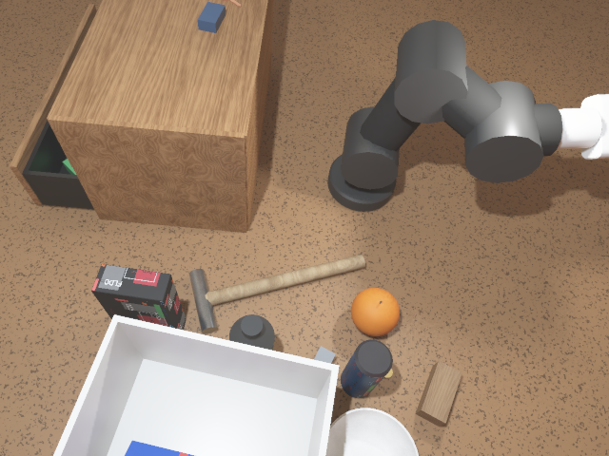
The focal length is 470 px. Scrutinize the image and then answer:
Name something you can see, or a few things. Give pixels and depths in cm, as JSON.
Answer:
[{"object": "box", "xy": [139, 295], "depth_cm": 62.1}, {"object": "hammer", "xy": [260, 286], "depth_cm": 80.7}, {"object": "block", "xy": [439, 393], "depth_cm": 73.4}]

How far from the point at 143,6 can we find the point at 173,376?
62.9 centimetres

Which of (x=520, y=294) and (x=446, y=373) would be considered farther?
(x=520, y=294)

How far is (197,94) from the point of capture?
0.70 meters

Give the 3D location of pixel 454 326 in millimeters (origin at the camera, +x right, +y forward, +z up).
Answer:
(259, 828, -171)

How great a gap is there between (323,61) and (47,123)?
2.124 ft

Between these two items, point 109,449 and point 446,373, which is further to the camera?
point 446,373

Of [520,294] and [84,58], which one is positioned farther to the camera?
[520,294]

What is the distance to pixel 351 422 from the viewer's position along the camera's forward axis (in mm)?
711

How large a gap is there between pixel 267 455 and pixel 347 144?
0.53 meters

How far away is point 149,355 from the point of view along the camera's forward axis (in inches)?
28.37

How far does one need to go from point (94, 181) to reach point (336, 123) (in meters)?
0.53

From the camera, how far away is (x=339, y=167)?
0.95 metres

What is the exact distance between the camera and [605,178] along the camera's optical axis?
1.04 metres

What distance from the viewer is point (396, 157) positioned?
0.83 meters

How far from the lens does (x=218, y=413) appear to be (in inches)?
28.07

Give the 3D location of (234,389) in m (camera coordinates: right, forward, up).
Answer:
(-0.110, 0.733, -0.254)

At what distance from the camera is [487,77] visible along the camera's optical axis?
3.894 ft
